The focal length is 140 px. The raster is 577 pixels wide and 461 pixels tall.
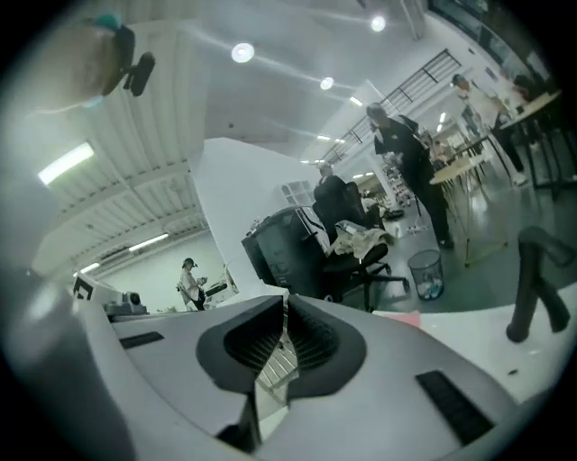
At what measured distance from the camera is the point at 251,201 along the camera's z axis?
97.58 inches

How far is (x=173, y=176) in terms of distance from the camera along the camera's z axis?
1.737 metres

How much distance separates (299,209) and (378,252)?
868 millimetres

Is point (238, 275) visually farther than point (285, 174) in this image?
No

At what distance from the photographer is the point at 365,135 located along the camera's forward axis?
15.194 ft

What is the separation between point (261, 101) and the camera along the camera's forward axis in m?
3.916

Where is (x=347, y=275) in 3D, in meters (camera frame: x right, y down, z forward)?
(0.693, 0.562, 1.455)

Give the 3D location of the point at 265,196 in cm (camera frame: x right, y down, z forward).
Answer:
(-43.9, -61.4, 267.0)

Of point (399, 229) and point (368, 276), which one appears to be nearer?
point (368, 276)

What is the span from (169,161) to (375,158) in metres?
6.258

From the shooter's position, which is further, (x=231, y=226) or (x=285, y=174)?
(x=285, y=174)

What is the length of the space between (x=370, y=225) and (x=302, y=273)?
77.4 centimetres

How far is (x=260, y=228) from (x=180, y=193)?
2514 millimetres

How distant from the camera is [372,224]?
1.163 m

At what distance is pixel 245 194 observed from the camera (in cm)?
247.6

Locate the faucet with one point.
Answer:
(532, 278)

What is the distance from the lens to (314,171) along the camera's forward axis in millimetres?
3872

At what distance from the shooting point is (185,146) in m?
1.466
